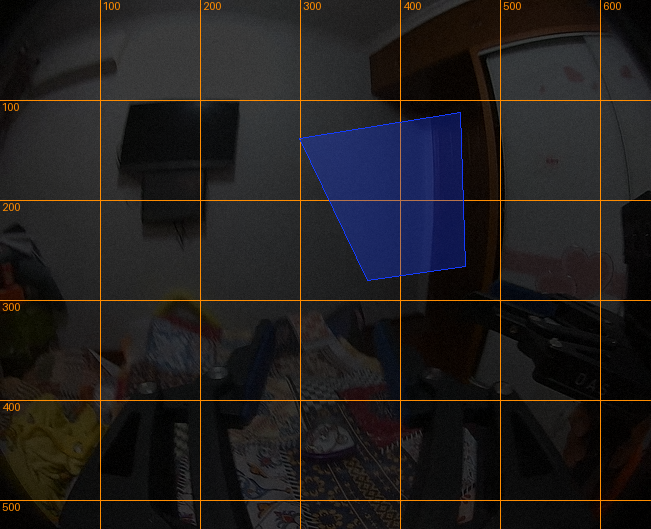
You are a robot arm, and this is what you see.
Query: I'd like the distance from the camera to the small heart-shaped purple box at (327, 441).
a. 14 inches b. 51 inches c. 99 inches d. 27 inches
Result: a
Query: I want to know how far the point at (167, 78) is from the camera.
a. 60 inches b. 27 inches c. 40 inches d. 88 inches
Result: c
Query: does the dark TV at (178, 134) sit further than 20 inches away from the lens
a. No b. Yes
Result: b
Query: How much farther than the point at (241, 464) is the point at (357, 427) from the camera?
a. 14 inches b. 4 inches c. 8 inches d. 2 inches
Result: b
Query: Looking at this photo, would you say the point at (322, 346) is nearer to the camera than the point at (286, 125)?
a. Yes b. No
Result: a
